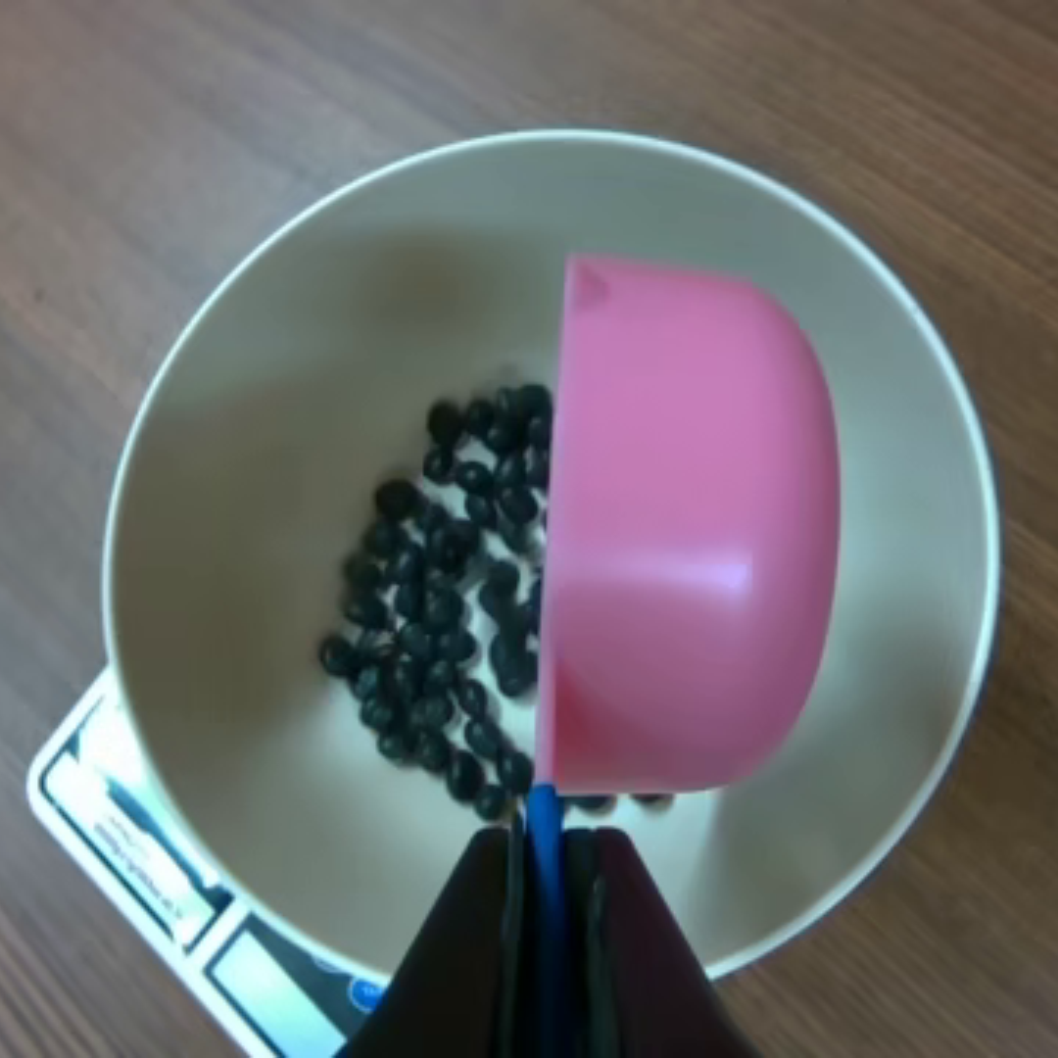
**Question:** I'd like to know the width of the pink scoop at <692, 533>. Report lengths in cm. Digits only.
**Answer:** 2.8

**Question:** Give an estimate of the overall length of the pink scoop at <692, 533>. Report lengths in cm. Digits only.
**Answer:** 5.3

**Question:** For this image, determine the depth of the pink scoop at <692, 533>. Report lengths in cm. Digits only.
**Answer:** 8.9

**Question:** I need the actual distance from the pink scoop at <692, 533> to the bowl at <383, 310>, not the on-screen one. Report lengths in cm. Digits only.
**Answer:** 16.2

